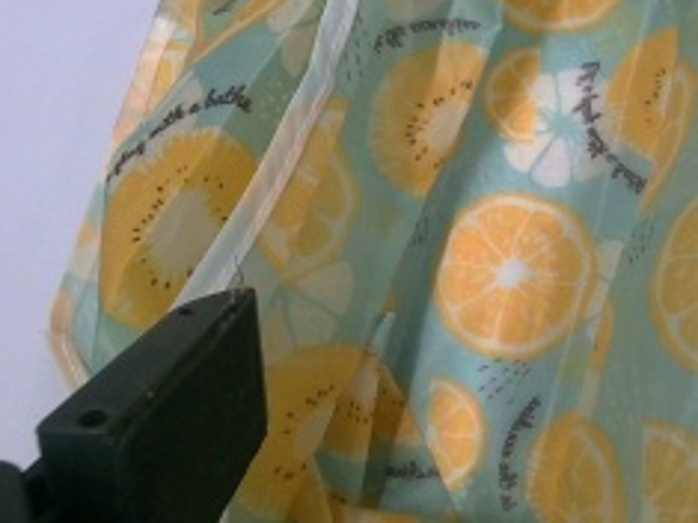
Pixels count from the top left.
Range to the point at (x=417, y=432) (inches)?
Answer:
7.9 in.
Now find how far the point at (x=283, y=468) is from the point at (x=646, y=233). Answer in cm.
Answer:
11.2 cm.
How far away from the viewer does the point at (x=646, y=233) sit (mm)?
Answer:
156 mm.
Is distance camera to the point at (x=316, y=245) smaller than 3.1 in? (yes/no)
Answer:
No.
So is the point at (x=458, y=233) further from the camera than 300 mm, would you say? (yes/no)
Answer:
No.
